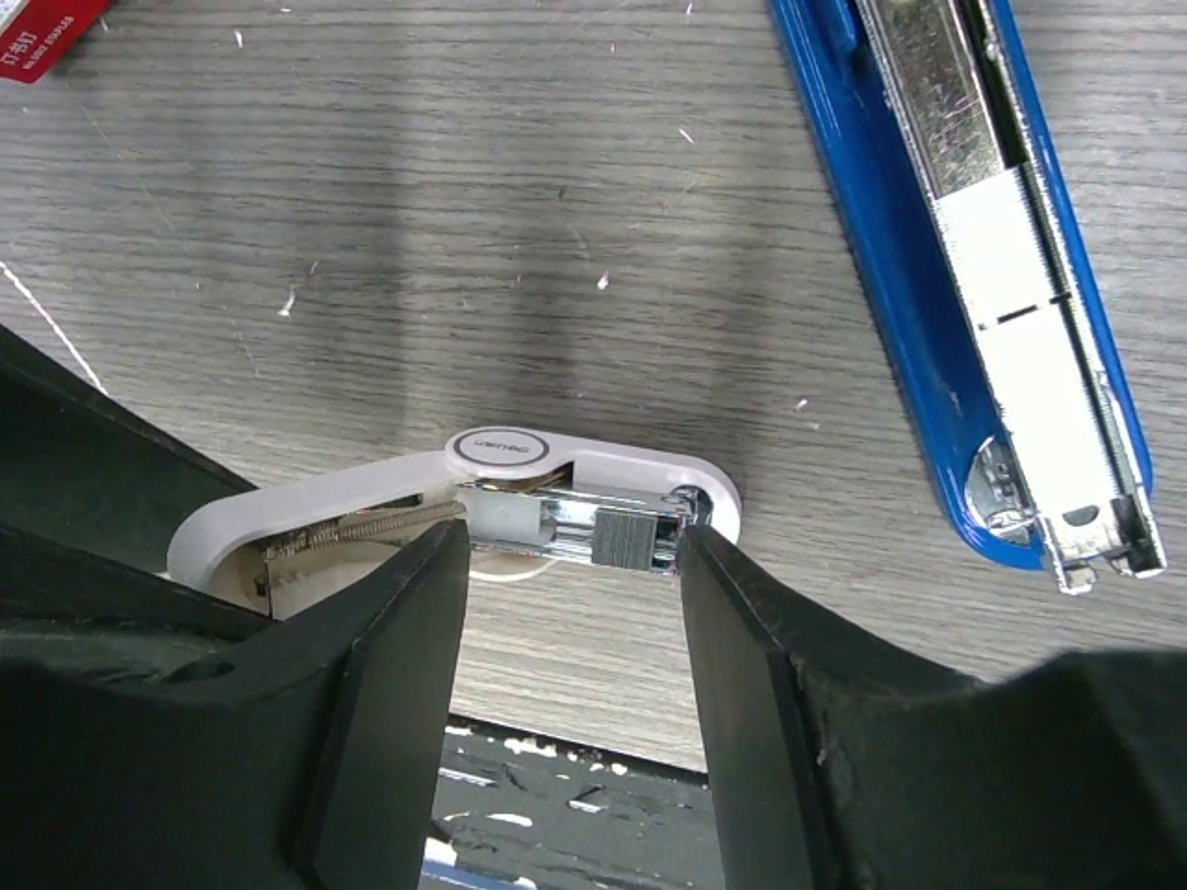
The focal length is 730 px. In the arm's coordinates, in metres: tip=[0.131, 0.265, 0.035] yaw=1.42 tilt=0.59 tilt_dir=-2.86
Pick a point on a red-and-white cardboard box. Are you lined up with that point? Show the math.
Red-and-white cardboard box: at (39, 28)
Spot straight below the gripper: (576, 535)
Gap right in the image ≈ -0.122 m
Gap up in the image ≈ 0.101 m
Image right, in the arm's axes = (cos(yaw), sin(yaw)) = (cos(1.42), sin(1.42)) = (0.150, 0.989)
Image up, in the arm's axes = (-sin(yaw), cos(yaw)) = (-0.989, 0.150)
Move = gap right * image right + gap up * image up = -0.122 * (0.150, 0.989) + 0.101 * (-0.989, 0.150) = (-0.118, -0.106) m
Goal = tip + move = (0.131, 0.265) + (-0.118, -0.106) = (0.013, 0.159) m
Distance to move = sqrt((-0.118)^2 + (-0.106)^2) = 0.159 m
Lined up (within 0.02 m)? 0.159 >= 0.02, so no
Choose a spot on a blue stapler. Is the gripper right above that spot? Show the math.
Blue stapler: at (920, 101)
Spot straight below the gripper: (576, 535)
Gap right in the image ≈ 0.055 m
Gap up in the image ≈ 0.080 m
Image right, in the arm's axes = (cos(yaw), sin(yaw)) = (cos(1.42), sin(1.42)) = (0.150, 0.989)
Image up, in the arm's axes = (-sin(yaw), cos(yaw)) = (-0.989, 0.150)
Move = gap right * image right + gap up * image up = 0.055 * (0.150, 0.989) + 0.080 * (-0.989, 0.150) = (-0.071, 0.066) m
Goal = tip + move = (0.131, 0.265) + (-0.071, 0.066) = (0.060, 0.331) m
Distance to move = sqrt((-0.071)^2 + 0.066^2) = 0.097 m
Lined up (within 0.02 m)? 0.097 >= 0.02, so no
